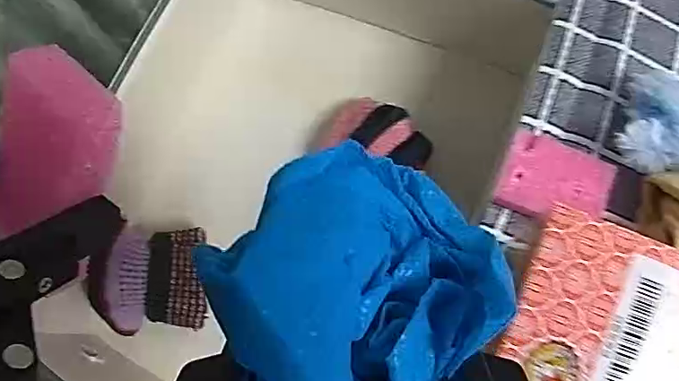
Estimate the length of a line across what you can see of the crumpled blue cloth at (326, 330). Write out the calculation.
True size ≈ 4.7 cm
Endpoints: (206, 292), (455, 371)
Size in pixels = √((455 - 206)² + (371 - 292)²) = 261 px
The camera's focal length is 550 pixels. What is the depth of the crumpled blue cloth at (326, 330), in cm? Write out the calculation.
Depth = focal length × true size / size in pixels = 550 × 4.7 / 261 = 9.9 cm
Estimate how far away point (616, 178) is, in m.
0.327
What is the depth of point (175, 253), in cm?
30.9
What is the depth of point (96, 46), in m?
0.817
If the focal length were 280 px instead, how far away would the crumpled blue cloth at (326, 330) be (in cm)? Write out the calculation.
Depth = focal length × true size / size in pixels = 280 × 4.7 / 261 = 5.0 cm
